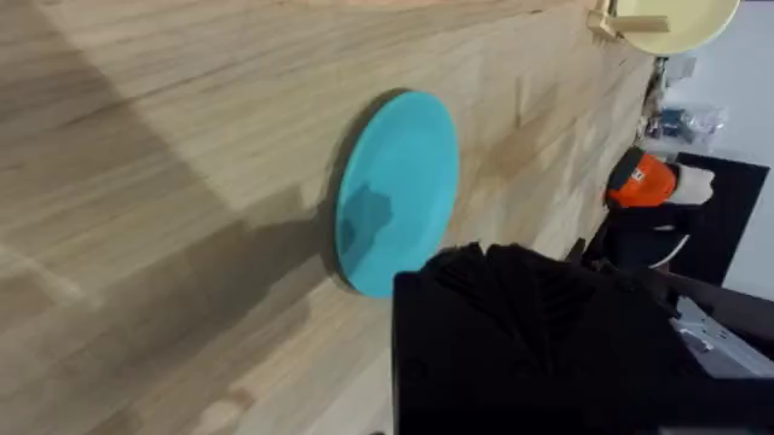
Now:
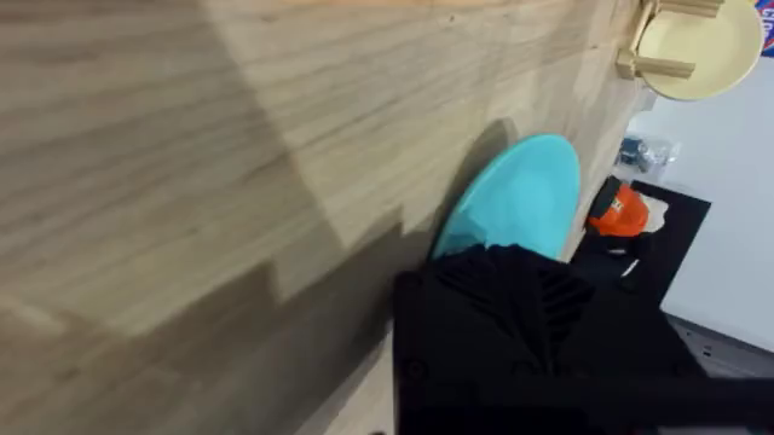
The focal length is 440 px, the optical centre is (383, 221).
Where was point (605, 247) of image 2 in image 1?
[650, 224]
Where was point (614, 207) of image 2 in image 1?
[635, 177]
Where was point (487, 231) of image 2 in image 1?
[387, 184]
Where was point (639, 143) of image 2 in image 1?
[681, 113]
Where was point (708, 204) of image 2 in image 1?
[765, 170]
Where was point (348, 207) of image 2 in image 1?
[200, 157]
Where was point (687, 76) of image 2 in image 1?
[667, 29]
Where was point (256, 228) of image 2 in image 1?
[89, 169]
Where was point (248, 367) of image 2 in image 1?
[115, 288]
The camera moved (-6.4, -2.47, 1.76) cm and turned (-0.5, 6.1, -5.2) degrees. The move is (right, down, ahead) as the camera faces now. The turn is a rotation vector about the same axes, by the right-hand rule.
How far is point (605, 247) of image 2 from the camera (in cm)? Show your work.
Match in image 1: (650, 224)
Lens distortion: small
With the camera's turn undone = (650, 224) rotated by (0.5, -6.1, 5.2) degrees = (588, 241)
Disparity in x = 588 - 605 = -17 px
Pixels from centre = 588 - 383 = 205 px
Depth = (focal length · move right - pixels from centre · move ahead) / disparity = (440 · (-6.4) - 205 · 1.76) / (-17) = (-2816 - 360.8) / (-17) = -3176.8 / (-17) = 186.9 cm
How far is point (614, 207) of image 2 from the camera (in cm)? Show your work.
Match in image 1: (635, 177)
Lens distortion: small
With the camera's turn undone = (635, 177) rotated by (0.5, -6.1, 5.2) degrees = (579, 195)
Disparity in x = 579 - 614 = -35 px
Pixels from centre = 579 - 383 = 196 px
Depth = (focal length · move right - pixels from centre · move ahead) / disparity = (440 · (-6.4) - 196 · 1.76) / (-35) = (-2816 - 344.96) / (-35) = -3160.96 / (-35) = 90.3 cm
